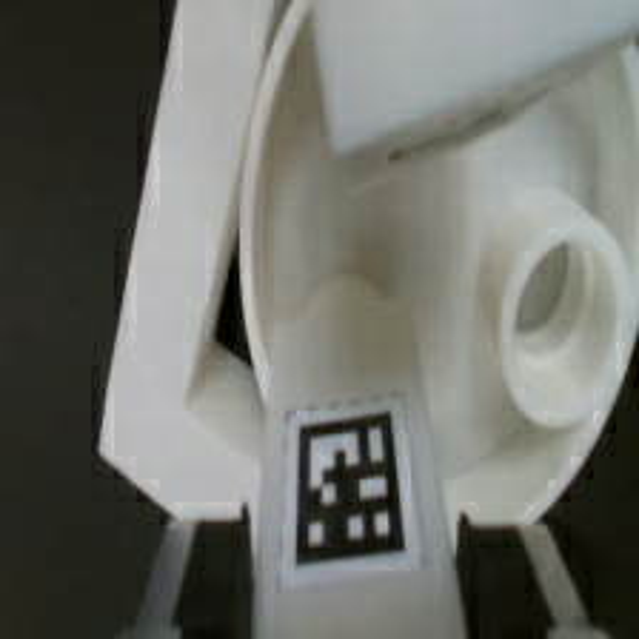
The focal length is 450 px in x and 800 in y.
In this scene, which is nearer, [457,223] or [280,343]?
[280,343]

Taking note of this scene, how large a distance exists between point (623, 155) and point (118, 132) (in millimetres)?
143

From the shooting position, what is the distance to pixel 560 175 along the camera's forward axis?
0.129 meters

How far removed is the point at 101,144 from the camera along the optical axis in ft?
0.470

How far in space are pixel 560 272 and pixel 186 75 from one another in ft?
0.363

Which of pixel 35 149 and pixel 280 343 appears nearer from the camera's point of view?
pixel 280 343

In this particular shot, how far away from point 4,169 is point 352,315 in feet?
0.387

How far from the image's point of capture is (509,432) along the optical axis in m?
0.144

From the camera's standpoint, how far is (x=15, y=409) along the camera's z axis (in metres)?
0.163

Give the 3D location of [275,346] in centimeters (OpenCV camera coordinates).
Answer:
(-1.2, 0.4, 10.8)

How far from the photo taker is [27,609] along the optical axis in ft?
0.595

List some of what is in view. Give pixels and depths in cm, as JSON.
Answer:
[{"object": "round socket", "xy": [557, 298], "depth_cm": 13.8}, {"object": "seat", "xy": [343, 258], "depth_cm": 13.7}, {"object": "tag", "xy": [349, 486], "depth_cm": 8.0}]

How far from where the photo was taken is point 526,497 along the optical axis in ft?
0.425

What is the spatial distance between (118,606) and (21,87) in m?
0.112

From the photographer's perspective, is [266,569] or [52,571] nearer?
[266,569]

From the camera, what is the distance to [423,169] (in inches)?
5.15

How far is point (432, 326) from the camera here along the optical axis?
0.458 feet

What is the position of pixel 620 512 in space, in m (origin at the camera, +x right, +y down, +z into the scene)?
(0.104, 0.039, 0.159)
